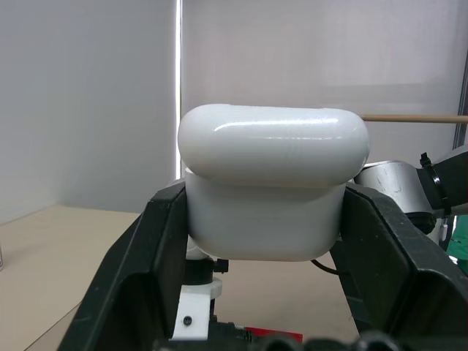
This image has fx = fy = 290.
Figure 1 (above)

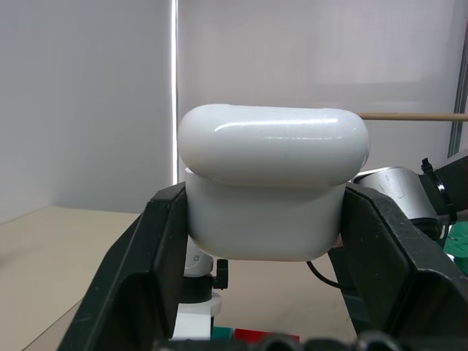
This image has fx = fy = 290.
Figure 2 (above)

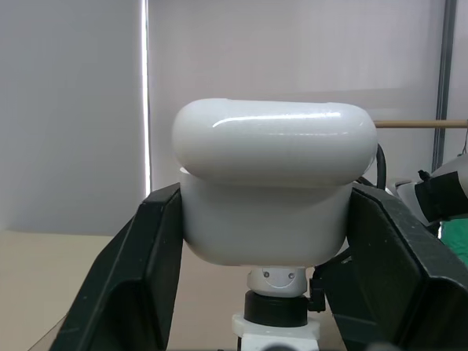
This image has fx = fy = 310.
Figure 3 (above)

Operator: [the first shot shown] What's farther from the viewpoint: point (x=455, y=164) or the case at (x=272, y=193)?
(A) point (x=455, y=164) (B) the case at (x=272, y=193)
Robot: (A)
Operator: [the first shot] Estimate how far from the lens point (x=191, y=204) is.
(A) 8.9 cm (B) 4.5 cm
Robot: (A)
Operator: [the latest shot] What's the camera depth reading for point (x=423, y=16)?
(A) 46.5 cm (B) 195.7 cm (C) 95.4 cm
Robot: (C)
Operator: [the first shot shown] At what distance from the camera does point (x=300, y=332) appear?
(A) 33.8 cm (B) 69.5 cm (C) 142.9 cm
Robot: (A)
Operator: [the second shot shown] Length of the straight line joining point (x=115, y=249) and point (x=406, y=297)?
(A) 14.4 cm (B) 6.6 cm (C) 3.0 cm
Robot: (B)
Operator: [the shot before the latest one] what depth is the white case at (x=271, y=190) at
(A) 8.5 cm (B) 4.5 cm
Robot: (A)
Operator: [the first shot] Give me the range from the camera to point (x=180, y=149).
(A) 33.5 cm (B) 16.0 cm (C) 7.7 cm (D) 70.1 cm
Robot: (C)
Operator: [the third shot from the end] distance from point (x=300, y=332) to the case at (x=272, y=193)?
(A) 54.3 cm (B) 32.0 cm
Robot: (B)
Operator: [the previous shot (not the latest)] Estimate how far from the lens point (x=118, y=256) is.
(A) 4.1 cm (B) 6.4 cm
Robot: (B)
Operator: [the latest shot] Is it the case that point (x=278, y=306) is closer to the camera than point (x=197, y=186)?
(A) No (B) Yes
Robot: (A)
